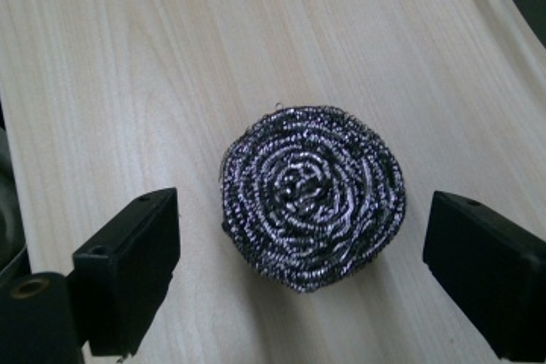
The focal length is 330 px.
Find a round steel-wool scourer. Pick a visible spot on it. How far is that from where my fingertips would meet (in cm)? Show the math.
Where the fingertips would meet: at (295, 201), depth ≈ 11.2 cm
Round steel-wool scourer: at (314, 196), depth ≈ 9.5 cm
Forward = object depth - fingertip depth = 9.5 - 11.2 = -1.7 cm
Right of the fingertips ≈ 0.4 cm
Down from the fingertips ≈ -0.2 cm
Distance = √(forward² + right² + down²) = √((-1.7)² + 0.4² + (-0.2)²) = 1.8 cm
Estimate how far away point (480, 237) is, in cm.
7.3
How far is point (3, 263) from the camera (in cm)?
23.0
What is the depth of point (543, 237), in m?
0.125
